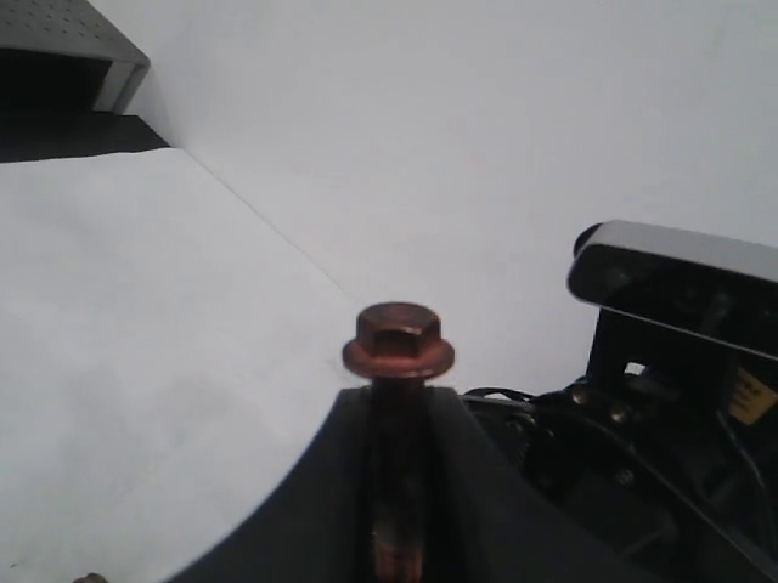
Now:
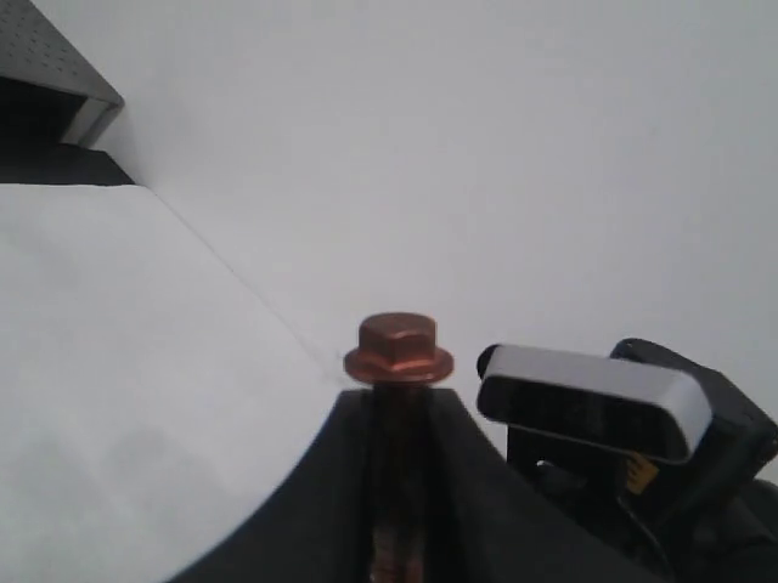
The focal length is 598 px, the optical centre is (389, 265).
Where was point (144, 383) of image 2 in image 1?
[185, 349]
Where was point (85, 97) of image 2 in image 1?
[110, 61]
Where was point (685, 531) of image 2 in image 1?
moved
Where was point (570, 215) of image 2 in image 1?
[620, 145]
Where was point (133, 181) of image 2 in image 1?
[167, 143]
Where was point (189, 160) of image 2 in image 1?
[218, 117]
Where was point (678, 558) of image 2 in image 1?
moved
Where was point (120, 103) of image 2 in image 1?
[146, 63]
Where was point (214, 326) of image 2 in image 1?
[255, 285]
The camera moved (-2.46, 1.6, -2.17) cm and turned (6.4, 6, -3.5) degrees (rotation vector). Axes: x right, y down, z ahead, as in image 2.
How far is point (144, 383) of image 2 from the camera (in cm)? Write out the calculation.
In image 1: (185, 349)
Lens distortion: small
Corrected for the turn = (185, 349) rotated by (-6.4, -6, 3.5) degrees = (100, 408)
Disparity in x = 100 − 144 = -44 px
Pixels from centre = 100 − 389 = -289 px
Depth = (focal length × move right − pixels from centre × move ahead) ÷ disparity = (598 × (-2.46) − (-289) × (-2.17)) ÷ (-44) = (-1471.08 − 627.13) ÷ (-44) = -2098.21 ÷ (-44) = 47.7 cm
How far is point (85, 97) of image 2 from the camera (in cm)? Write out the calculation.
In image 1: (110, 61)
Lens distortion: small
Corrected for the turn = (110, 61) rotated by (-6.4, -6, 3.5) degrees = (52, 105)
Disparity in x = 52 − 85 = -33 px
Pixels from centre = 52 − 389 = -337 px
Depth = (focal length × move right − pixels from centre × move ahead) ÷ disparity = (598 × (-2.46) − (-337) × (-2.17)) ÷ (-33) = (-1471.08 − 731.29) ÷ (-33) = -2202.37 ÷ (-33) = 66.7 cm
